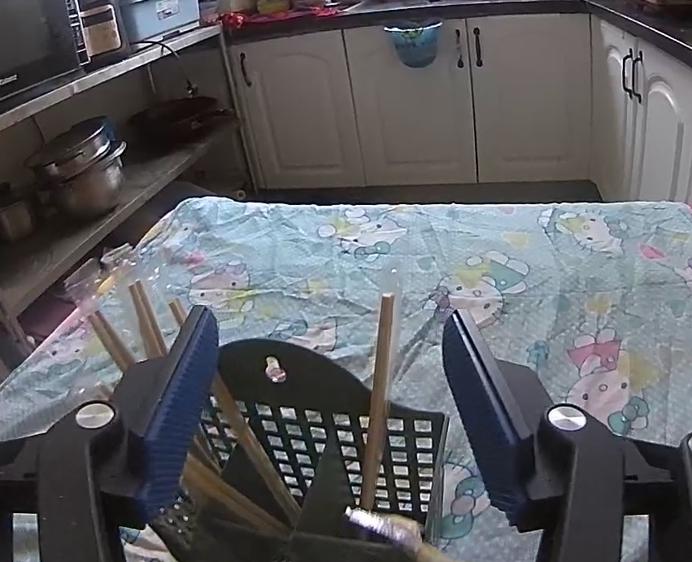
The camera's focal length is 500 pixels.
**Question:** Looking at this photo, is the microwave at pixel 2,53 or the chopstick at pixel 376,402 farther from where the picture was taken?
**Answer:** the microwave

**Question:** depth from camera for the holder at pixel 327,484
Roughly is fine.
**Answer:** 248mm

**Question:** I'm wondering how far the holder at pixel 327,484 is from the surface at 513,106. Roughly is fine.
**Answer:** 1532mm

**Question:** The microwave at pixel 2,53 and the chopstick at pixel 376,402: distance? Roughly is fine.
**Answer:** 1001mm

**Question:** Depth comparison between the surface at 492,339 and the surface at 513,106: which is farther?
**Answer:** the surface at 513,106

**Question:** distance from camera to the surface at 483,189? Roughly is fine.
**Answer:** 1693mm

